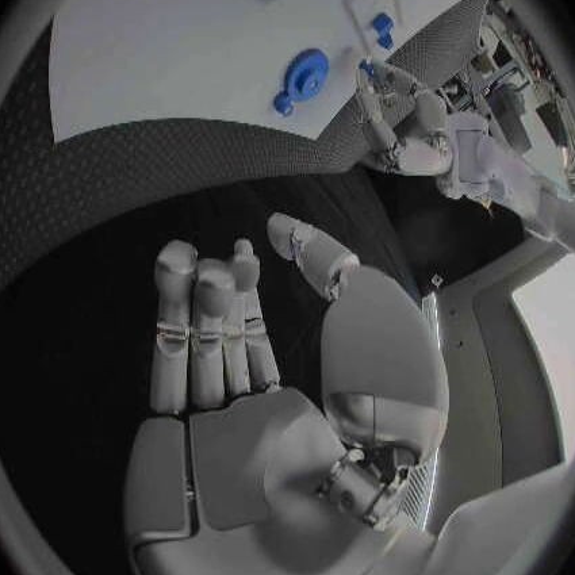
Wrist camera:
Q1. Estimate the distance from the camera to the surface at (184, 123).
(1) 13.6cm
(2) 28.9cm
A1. 1

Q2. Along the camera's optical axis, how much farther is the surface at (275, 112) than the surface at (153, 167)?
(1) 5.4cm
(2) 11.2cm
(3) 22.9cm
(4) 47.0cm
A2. 1

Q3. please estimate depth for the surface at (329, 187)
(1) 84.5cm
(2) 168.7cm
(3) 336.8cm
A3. 2

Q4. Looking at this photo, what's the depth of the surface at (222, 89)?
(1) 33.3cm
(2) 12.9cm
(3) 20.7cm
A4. 2

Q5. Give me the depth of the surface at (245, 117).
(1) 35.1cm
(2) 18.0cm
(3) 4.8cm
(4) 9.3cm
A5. 2

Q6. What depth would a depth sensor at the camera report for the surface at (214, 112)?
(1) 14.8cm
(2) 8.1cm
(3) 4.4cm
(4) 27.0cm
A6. 1

